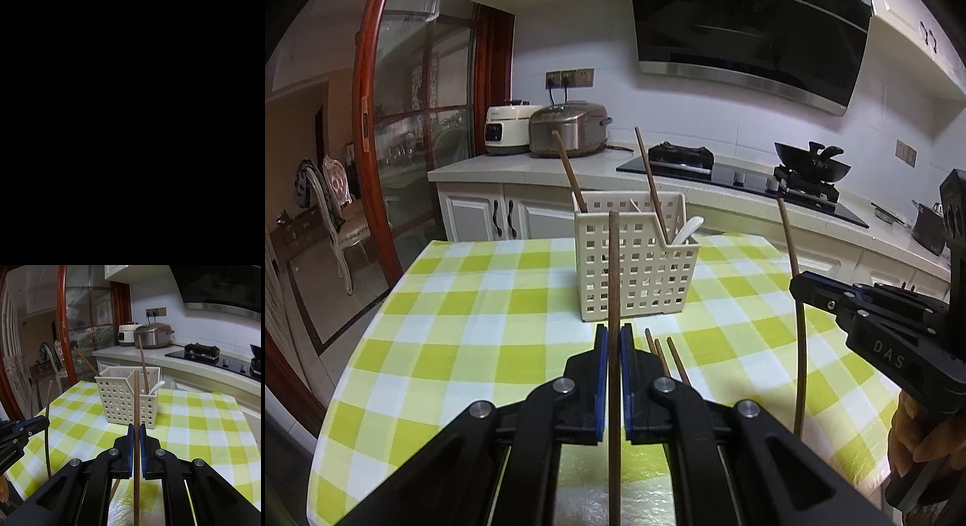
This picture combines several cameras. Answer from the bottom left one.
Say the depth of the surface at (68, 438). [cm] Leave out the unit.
31.3
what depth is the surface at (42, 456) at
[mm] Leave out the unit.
252
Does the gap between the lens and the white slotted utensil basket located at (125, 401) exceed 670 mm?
no
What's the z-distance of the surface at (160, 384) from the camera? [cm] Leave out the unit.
28.1
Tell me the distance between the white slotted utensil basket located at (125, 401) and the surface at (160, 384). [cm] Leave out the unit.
9.3
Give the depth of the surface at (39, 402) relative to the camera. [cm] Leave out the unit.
210.4
